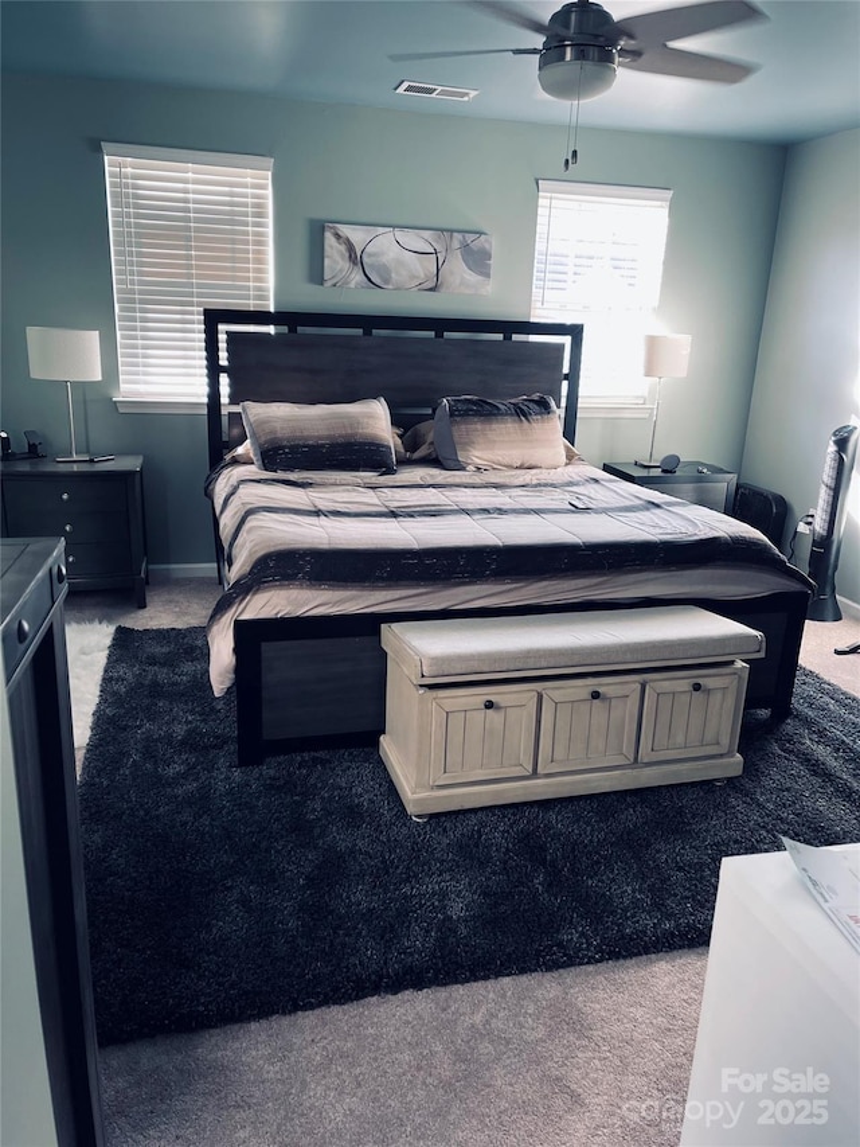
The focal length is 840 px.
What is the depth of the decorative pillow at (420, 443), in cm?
433.2
